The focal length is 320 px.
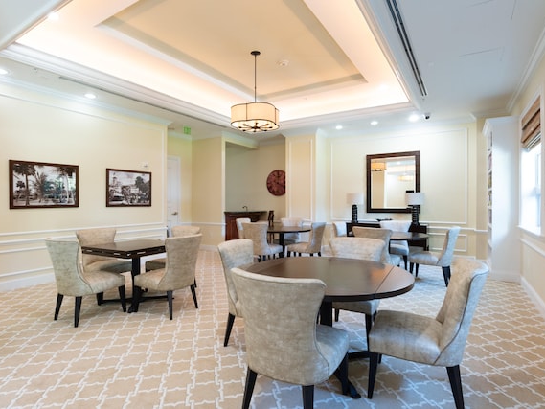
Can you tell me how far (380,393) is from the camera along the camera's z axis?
213 centimetres

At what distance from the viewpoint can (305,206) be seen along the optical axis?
751 cm

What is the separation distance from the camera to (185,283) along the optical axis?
3.55 m

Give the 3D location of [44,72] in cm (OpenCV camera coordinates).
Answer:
(-292, -169, 401)

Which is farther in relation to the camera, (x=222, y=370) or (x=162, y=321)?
(x=162, y=321)

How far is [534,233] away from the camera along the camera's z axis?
152 inches

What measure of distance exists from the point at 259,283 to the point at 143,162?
5.29 m

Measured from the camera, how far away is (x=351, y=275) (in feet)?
7.49

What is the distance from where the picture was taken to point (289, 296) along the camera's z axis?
1499 mm

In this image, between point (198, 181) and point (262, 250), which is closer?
point (262, 250)

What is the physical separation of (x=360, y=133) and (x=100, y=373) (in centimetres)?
666

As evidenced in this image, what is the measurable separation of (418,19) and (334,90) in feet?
9.69

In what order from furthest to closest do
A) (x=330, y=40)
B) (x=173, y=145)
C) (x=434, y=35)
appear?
(x=173, y=145) → (x=330, y=40) → (x=434, y=35)

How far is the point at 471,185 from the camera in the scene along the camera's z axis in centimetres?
626

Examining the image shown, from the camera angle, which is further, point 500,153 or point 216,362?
point 500,153

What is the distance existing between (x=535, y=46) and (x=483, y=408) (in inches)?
140

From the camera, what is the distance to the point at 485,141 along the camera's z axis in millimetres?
6058

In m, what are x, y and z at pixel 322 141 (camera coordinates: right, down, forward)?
(1.18, -1.50, 7.56)

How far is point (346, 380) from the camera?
2081mm

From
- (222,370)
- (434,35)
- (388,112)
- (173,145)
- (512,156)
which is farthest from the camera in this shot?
(173,145)

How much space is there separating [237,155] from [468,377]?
7689 mm

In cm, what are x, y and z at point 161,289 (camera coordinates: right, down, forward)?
(-119, 91, 336)

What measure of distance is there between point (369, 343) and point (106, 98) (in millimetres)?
5145
